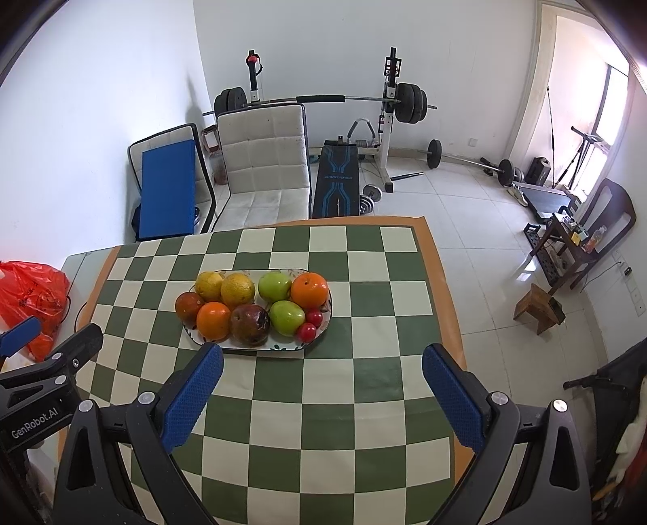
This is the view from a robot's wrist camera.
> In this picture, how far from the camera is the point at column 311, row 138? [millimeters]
Roughly 1979 millimeters.
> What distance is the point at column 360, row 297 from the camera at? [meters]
Roughly 0.452 meters.
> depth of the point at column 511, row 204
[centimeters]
Roughly 178.8 centimeters.
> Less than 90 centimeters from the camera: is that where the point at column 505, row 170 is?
No.
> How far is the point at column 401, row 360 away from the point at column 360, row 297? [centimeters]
Roughly 13.8 centimeters.
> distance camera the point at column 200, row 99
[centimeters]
Roughly 147.9 centimeters.
